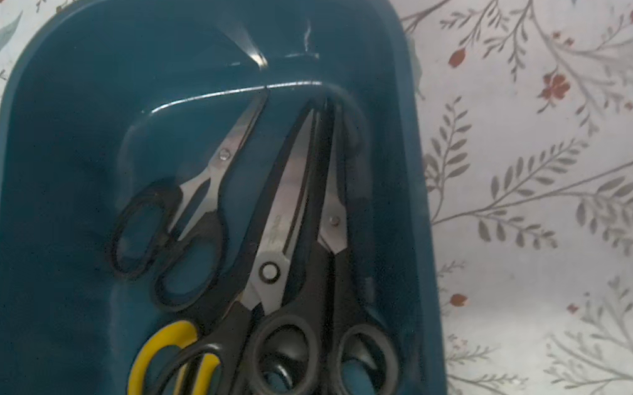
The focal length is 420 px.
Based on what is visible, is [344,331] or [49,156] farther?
[49,156]

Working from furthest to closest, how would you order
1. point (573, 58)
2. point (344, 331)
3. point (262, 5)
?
1. point (573, 58)
2. point (262, 5)
3. point (344, 331)

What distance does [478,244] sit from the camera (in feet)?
0.649

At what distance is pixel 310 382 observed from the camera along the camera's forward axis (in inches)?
6.26

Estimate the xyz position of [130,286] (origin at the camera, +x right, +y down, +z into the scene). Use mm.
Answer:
(-99, 45, 219)

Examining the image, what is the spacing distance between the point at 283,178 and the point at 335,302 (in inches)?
2.53

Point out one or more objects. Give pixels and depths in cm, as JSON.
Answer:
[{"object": "box", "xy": [40, 271], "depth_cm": 18.3}]

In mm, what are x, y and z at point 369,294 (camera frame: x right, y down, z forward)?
(25, 44, 196)

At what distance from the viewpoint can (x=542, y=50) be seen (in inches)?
8.68

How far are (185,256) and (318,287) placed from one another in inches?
3.12

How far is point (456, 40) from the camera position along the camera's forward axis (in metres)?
0.229

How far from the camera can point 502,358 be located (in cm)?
18.2

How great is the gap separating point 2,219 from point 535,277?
23.0 cm

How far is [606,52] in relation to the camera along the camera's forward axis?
0.707 feet

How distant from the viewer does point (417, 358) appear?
14.1cm

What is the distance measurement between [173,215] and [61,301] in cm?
6.4

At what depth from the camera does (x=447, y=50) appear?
0.748 feet

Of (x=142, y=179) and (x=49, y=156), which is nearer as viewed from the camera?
(x=49, y=156)
